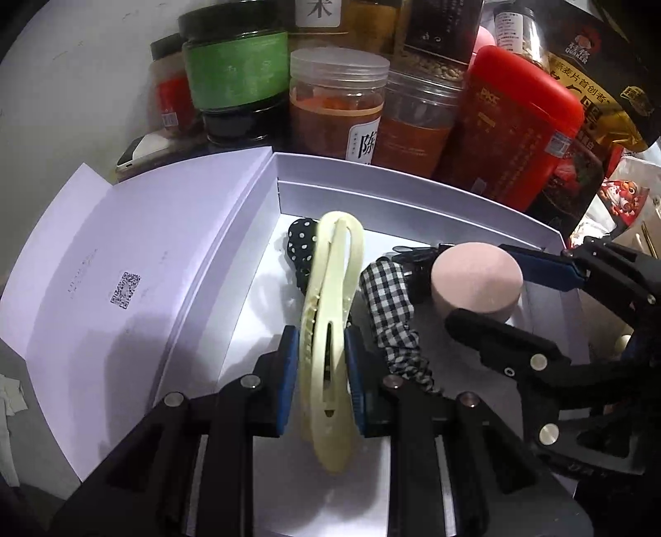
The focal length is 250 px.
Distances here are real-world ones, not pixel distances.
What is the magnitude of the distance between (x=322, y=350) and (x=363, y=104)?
5.18 inches

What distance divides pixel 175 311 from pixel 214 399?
0.04 meters

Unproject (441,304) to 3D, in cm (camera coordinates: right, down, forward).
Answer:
(5.5, 1.8, 10.7)

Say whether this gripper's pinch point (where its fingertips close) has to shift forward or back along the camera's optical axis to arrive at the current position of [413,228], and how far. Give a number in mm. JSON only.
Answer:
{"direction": "forward", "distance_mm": 42}

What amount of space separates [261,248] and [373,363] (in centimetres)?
10.4

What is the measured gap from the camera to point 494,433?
47mm

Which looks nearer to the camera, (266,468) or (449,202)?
(266,468)

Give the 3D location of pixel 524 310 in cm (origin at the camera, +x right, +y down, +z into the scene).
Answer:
(16.2, 3.7, 15.4)

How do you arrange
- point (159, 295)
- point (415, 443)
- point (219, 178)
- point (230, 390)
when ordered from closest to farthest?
1. point (415, 443)
2. point (230, 390)
3. point (159, 295)
4. point (219, 178)

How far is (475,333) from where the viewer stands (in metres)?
0.09

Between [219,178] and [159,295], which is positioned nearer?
[159,295]

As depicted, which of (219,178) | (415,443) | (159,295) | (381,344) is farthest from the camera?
(219,178)

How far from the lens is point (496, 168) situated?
0.14 metres

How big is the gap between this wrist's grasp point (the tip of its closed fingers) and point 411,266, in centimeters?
6.4

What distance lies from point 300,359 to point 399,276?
6.4cm

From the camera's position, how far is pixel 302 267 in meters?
0.15

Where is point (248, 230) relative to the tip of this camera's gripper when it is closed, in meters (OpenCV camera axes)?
(-0.041, -0.054, 0.008)

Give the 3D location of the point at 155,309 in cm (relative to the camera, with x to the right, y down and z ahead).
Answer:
(-7.1, 1.9, 9.0)

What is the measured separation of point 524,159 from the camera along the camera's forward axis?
0.12 m

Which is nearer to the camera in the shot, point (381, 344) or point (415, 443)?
point (415, 443)

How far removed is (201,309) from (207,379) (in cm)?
4.0

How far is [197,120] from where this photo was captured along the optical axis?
18.3cm

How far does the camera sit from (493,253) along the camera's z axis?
0.11 metres

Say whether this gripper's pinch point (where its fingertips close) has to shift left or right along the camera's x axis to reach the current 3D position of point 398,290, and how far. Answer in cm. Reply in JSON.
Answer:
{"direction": "right", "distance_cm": 3.8}

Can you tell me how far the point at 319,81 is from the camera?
0.11 metres

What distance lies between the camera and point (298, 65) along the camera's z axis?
4.26 inches

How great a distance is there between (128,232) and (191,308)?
0.289 ft
